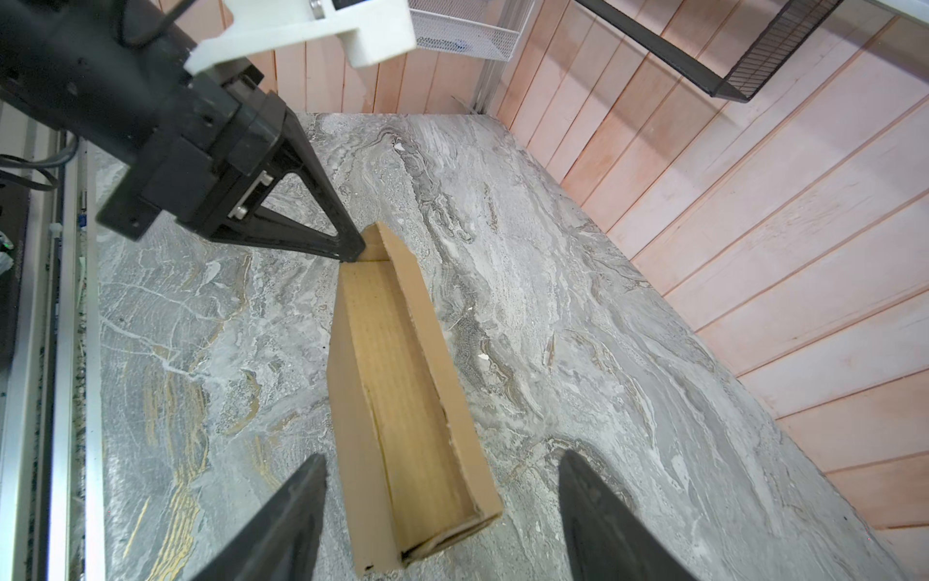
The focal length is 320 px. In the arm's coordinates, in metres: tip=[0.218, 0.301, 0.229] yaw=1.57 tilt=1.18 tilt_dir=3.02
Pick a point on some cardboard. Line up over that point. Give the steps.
Cardboard: at (417, 481)
Where the gripper would land: (393, 508)
Gap right in the picture ~ 0.010 m
Gap up in the picture ~ 0.010 m
Picture right, in the arm's axes = (cos(yaw), sin(yaw)) = (cos(1.57), sin(1.57)) = (0.001, 1.000)
Picture up, in the arm's axes = (-sin(yaw), cos(yaw)) = (-1.000, 0.001)
Move = gap right * picture right + gap up * picture up = 0.010 * (0.001, 1.000) + 0.010 * (-1.000, 0.001) = (-0.010, 0.010) m
Target = tip + move = (0.218, 0.301) + (-0.010, 0.010) = (0.208, 0.311) m
Distance to move = sqrt((-0.010)**2 + 0.010**2) = 0.014 m
Lined up already (within 0.02 m)? 0.014 < 0.02, so yes
